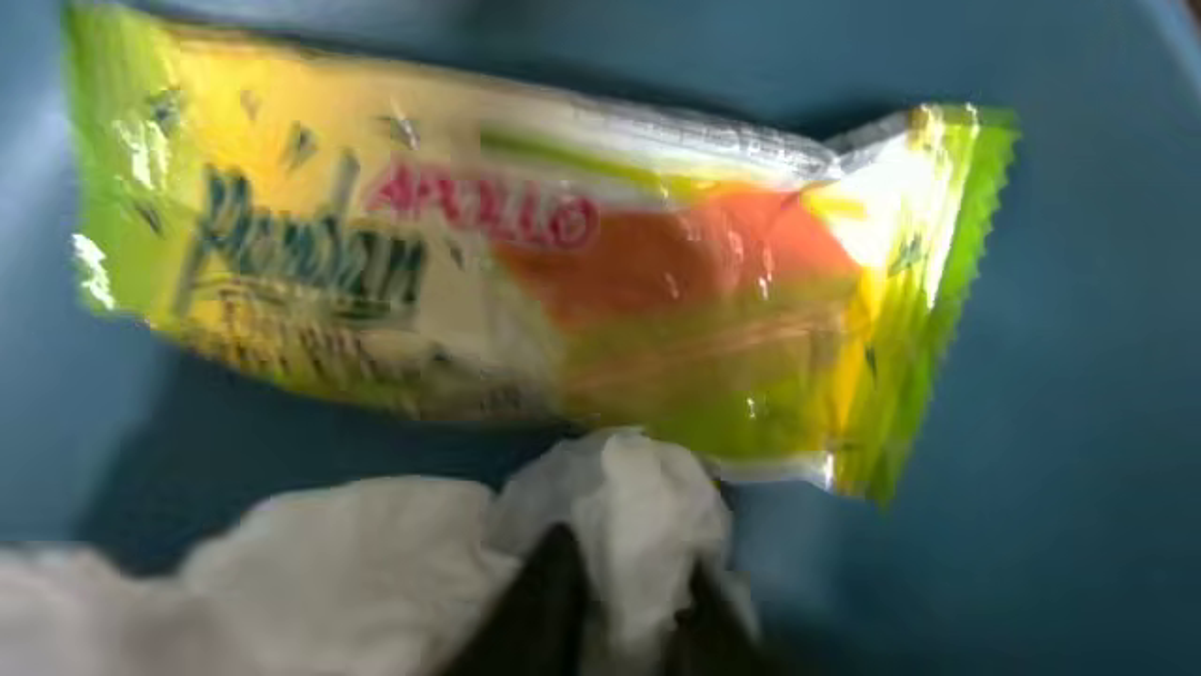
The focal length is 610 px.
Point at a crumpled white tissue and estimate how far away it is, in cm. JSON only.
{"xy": [357, 562], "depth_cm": 9.1}
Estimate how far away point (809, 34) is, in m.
0.084
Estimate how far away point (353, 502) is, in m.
0.094
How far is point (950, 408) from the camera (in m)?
0.085
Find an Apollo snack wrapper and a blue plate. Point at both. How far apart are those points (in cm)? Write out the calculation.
Apollo snack wrapper: pixel (526, 282), depth: about 8.8 cm
Blue plate: pixel (1087, 468), depth: about 7.3 cm
Difference across the image: about 7.3 cm
Depth difference = 8.8 - 7.3 = 1.5 cm
Total distance = sqrt(difference across the image^2 + depth difference^2) = sqrt(7.3^2 + 1.5^2) = 7.5 cm
